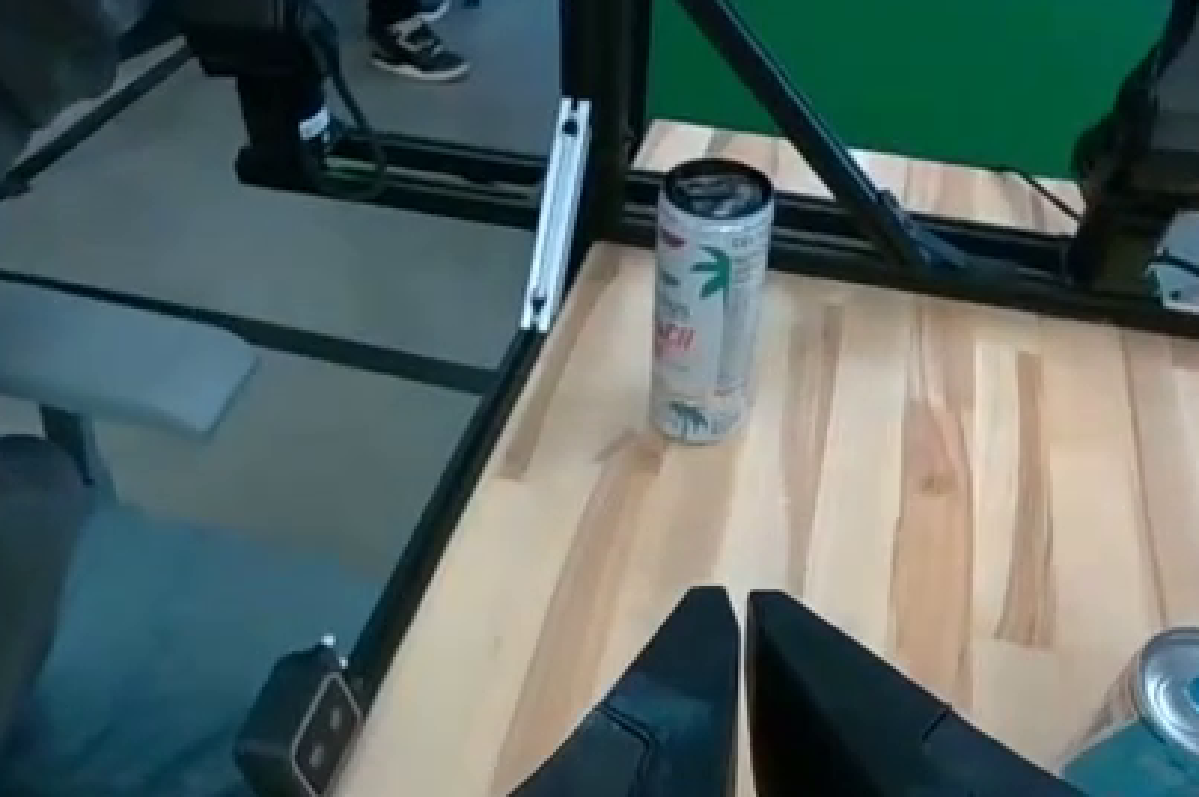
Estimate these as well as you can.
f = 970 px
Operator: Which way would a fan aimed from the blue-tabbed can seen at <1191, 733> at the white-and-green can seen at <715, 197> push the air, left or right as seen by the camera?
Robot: left
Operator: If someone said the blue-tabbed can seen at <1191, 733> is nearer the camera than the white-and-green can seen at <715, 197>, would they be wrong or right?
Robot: right
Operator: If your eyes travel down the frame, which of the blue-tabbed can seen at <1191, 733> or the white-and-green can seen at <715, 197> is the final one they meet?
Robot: the blue-tabbed can
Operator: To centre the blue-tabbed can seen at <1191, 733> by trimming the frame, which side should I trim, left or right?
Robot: left
